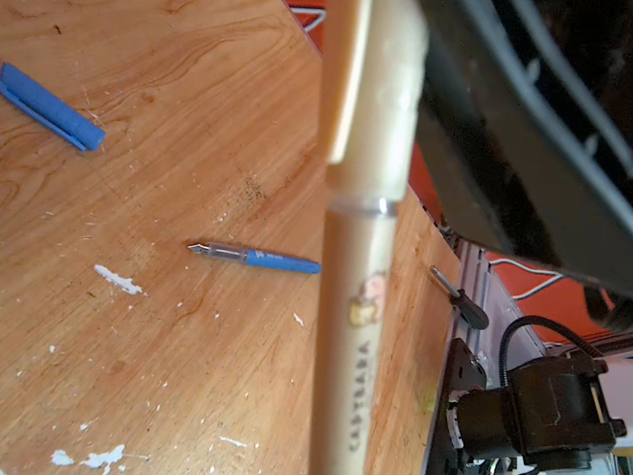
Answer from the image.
Estimate the real-world distance between the blue pen at (261, 257) and the spot at pixel (164, 379). In metres, please. Answer in a sentence. The straight-line distance between the blue pen at (261, 257) and the spot at pixel (164, 379) is 0.111m.
Can you tell how far the spot at pixel (603, 254) is from the camera, in metres? Answer in a sentence. The spot at pixel (603, 254) is at a depth of 0.077m.
What's the distance from my viewpoint to the blue pen at (261, 257), in metres? Answer in a sentence. The estimated depth of the blue pen at (261, 257) from the camera is 0.326m.
The spot at pixel (72, 182): more than 0.1m from the lens or not? True or false? True.
